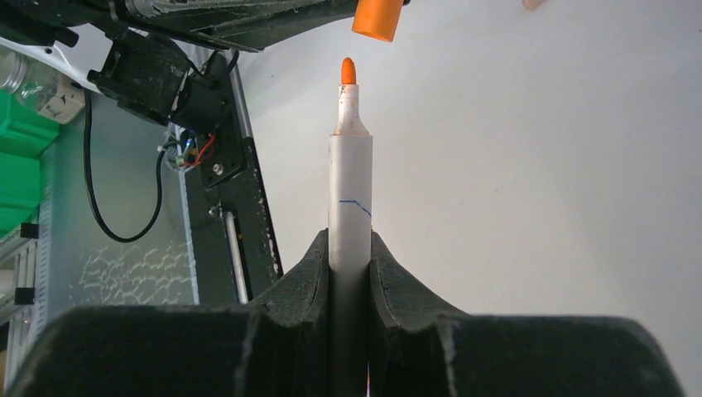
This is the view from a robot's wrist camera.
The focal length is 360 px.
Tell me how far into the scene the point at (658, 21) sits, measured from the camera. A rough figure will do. 28 centimetres
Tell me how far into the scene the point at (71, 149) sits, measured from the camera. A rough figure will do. 67 centimetres
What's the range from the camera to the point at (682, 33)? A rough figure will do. 27 centimetres
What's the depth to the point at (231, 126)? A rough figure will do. 46 centimetres
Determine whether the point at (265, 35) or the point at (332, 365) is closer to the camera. The point at (332, 365)
